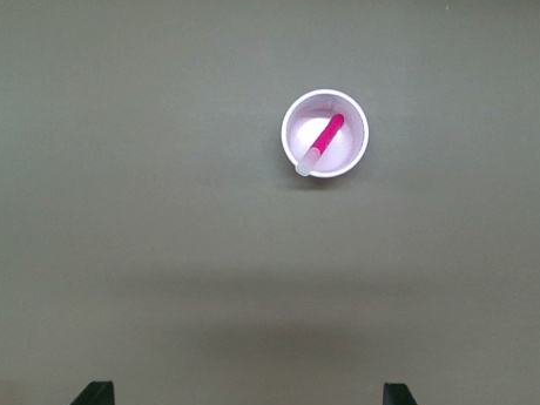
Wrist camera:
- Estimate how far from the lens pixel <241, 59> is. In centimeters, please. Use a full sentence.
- The photo places pixel <241, 59> at a depth of 56.1 cm.
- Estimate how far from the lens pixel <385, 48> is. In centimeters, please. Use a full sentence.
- The range from the camera to pixel <385, 48> is 55.0 cm.
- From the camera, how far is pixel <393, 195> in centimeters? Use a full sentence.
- In this image, the depth of pixel <393, 195> is roughly 56.1 cm.
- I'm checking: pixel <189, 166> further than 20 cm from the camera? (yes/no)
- Yes
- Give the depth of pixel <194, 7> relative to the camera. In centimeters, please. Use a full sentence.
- From where the picture was taken, pixel <194, 7> is about 56.0 cm away.
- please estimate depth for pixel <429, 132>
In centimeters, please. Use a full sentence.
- The camera is separated from pixel <429, 132> by 55.3 cm.
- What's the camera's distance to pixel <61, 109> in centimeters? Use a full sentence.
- The camera is separated from pixel <61, 109> by 57.8 cm.
